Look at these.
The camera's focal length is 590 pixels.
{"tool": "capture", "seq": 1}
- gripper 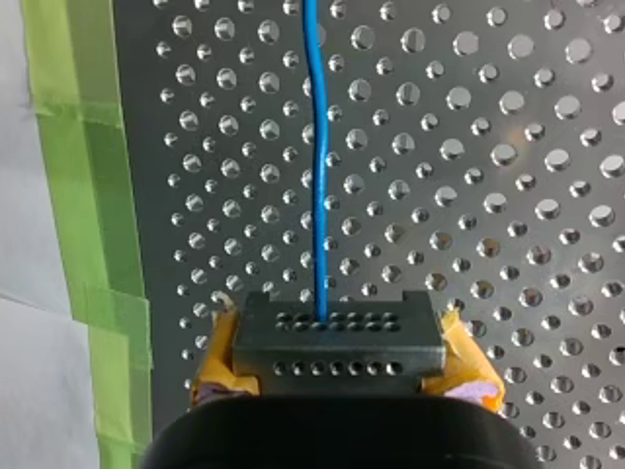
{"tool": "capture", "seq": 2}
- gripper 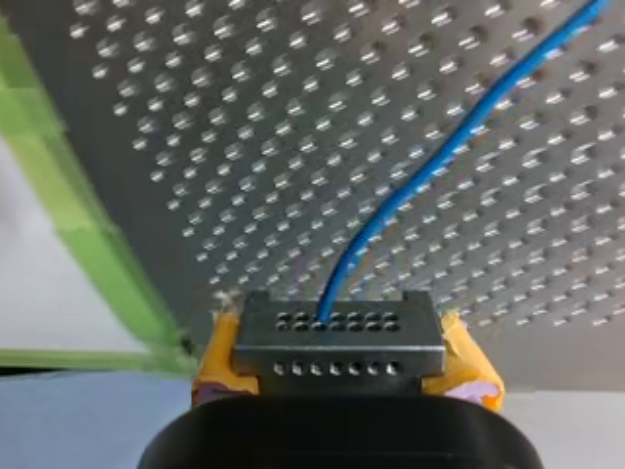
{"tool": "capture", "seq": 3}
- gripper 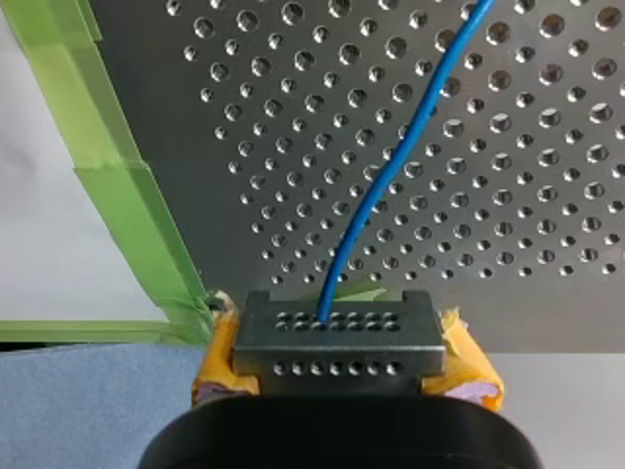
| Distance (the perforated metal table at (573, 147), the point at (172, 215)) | 213mm |
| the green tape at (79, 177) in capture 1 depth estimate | 306mm |
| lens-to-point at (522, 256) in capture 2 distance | 304mm |
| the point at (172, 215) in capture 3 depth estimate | 339mm |
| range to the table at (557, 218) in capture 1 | 234mm |
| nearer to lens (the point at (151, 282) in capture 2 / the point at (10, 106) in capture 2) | the point at (10, 106) in capture 2 |
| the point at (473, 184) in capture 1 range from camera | 241mm |
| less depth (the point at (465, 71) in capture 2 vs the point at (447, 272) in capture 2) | the point at (465, 71) in capture 2 |
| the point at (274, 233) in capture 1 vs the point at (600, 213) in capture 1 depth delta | 49mm |
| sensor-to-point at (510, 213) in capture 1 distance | 240mm |
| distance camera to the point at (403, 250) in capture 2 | 321mm |
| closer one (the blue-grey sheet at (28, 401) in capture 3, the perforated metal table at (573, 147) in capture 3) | the perforated metal table |
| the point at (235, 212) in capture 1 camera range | 284mm |
